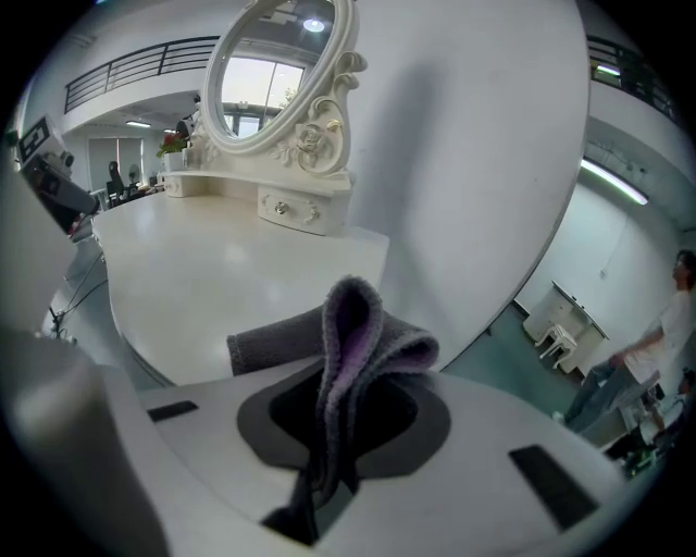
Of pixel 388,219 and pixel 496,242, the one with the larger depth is pixel 388,219.
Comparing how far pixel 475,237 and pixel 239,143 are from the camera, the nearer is pixel 475,237.
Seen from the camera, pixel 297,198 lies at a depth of 27.4 centimeters.
